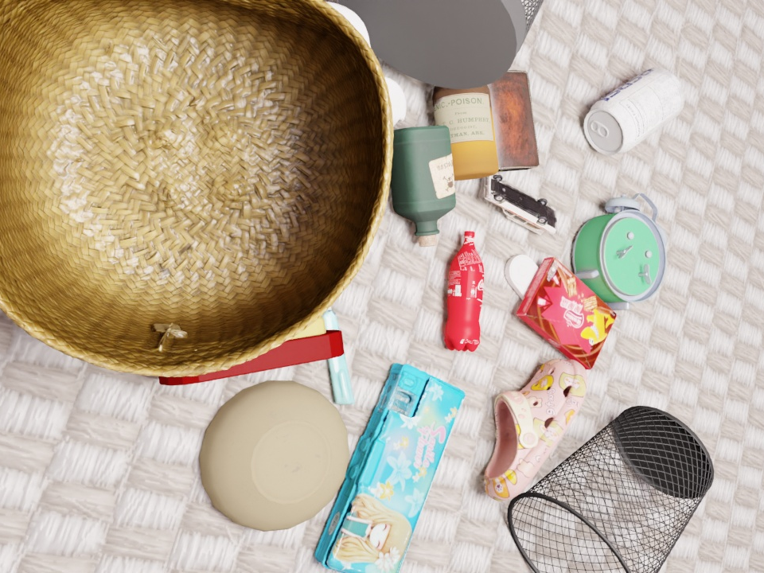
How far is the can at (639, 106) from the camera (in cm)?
99.3
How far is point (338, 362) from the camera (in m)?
0.776
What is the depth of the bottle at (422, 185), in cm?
81.7
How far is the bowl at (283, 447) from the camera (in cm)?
73.0
